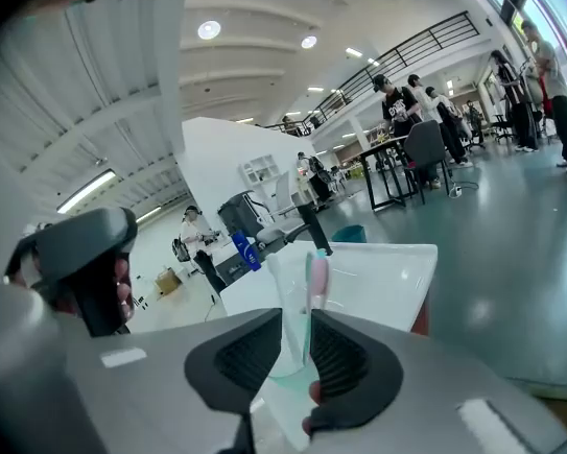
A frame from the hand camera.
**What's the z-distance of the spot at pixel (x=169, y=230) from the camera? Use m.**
4.94 m

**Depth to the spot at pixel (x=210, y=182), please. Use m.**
3.14 m

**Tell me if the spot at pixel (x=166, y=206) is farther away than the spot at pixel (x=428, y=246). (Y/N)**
Y

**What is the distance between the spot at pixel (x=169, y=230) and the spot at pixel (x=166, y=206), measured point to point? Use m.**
0.83 m

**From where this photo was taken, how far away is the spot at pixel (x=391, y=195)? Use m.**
1.85 m

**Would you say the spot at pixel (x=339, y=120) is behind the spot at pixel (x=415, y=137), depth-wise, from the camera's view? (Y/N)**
Y

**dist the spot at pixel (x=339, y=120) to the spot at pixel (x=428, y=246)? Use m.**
6.50 m

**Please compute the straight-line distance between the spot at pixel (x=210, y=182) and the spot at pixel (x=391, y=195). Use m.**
3.32 m

